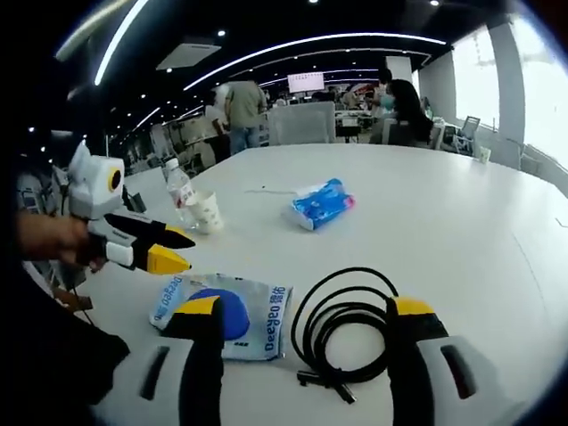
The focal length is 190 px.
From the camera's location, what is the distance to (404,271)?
0.233 m

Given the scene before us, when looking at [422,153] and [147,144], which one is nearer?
[422,153]

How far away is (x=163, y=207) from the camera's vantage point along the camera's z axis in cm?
64.2

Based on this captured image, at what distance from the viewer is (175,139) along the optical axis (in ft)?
14.477

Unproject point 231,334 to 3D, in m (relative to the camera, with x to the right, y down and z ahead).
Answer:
(-0.069, 0.150, 0.194)

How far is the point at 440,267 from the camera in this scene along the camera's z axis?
0.214 meters

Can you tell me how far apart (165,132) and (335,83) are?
5226mm

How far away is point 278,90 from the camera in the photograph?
3.881 metres

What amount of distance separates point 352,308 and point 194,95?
632.9 cm

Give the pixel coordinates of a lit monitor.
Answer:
(305,82)

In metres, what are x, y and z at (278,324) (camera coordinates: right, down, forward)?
(-0.009, 0.129, 0.191)

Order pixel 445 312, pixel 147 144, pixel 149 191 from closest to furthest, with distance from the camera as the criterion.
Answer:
pixel 445 312
pixel 149 191
pixel 147 144

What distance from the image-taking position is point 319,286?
0.250 meters

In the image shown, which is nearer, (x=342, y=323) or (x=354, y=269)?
(x=342, y=323)

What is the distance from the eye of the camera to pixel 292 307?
23.0cm

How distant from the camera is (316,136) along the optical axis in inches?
46.06

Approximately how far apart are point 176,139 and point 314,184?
537.5 cm

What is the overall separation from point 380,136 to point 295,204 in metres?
0.971

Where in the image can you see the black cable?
[342,324]
